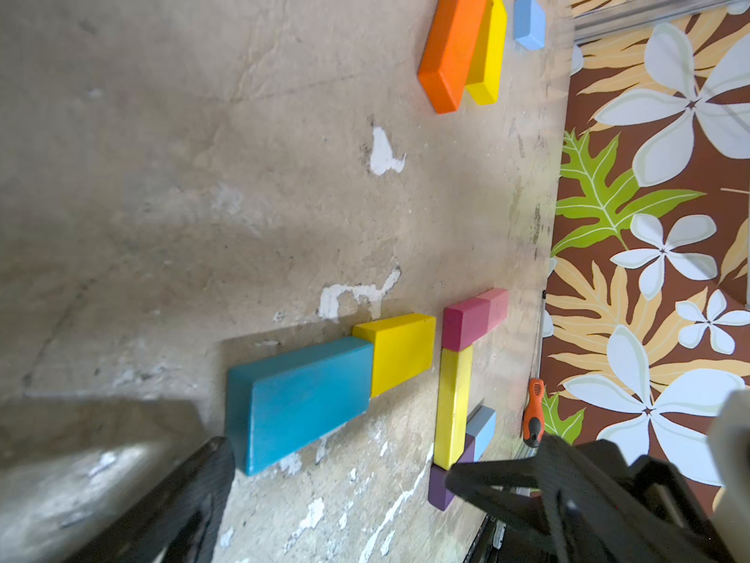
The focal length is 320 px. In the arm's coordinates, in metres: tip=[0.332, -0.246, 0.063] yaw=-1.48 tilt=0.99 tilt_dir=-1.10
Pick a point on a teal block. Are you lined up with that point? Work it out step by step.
Teal block: pixel (297, 393)
Where the gripper would land if it went straight down: (310, 414)
Gap right in the image ≈ -0.005 m
Gap up in the image ≈ 0.011 m
Image right, in the arm's axes = (cos(yaw), sin(yaw)) = (cos(-1.48), sin(-1.48)) = (0.091, -0.996)
Image up, in the arm's axes = (-sin(yaw), cos(yaw)) = (0.996, 0.091)
Move = gap right * image right + gap up * image up = -0.005 * (0.091, -0.996) + 0.011 * (0.996, 0.091) = (0.011, 0.006) m
Goal = tip + move = (0.332, -0.246) + (0.011, 0.006) = (0.343, -0.240) m
Distance to move = sqrt(0.011^2 + 0.006^2) = 0.013 m
Lined up (within 0.02 m)? 0.013 < 0.02, so yes
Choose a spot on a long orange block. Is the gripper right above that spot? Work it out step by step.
Long orange block: pixel (445, 67)
Where the gripper would land if it went straight down: (310, 414)
Gap right in the image ≈ 0.095 m
Gap up in the image ≈ 0.142 m
Image right, in the arm's axes = (cos(yaw), sin(yaw)) = (cos(-1.48), sin(-1.48)) = (0.091, -0.996)
Image up, in the arm's axes = (-sin(yaw), cos(yaw)) = (0.996, 0.091)
Move = gap right * image right + gap up * image up = 0.095 * (0.091, -0.996) + 0.142 * (0.996, 0.091) = (0.150, -0.082) m
Goal = tip + move = (0.332, -0.246) + (0.150, -0.082) = (0.482, -0.328) m
Distance to move = sqrt(0.150^2 + (-0.082)^2) = 0.171 m
Lined up (within 0.02 m)? 0.171 >= 0.02, so no
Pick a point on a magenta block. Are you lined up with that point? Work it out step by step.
Magenta block: pixel (466, 317)
Where the gripper would land if it went straight down: (310, 414)
Gap right in the image ≈ 0.146 m
Gap up in the image ≈ 0.001 m
Image right, in the arm's axes = (cos(yaw), sin(yaw)) = (cos(-1.48), sin(-1.48)) = (0.091, -0.996)
Image up, in the arm's axes = (-sin(yaw), cos(yaw)) = (0.996, 0.091)
Move = gap right * image right + gap up * image up = 0.146 * (0.091, -0.996) + 0.001 * (0.996, 0.091) = (0.014, -0.145) m
Goal = tip + move = (0.332, -0.246) + (0.014, -0.145) = (0.346, -0.391) m
Distance to move = sqrt(0.014^2 + (-0.145)^2) = 0.146 m
Lined up (within 0.02 m)? 0.146 >= 0.02, so no
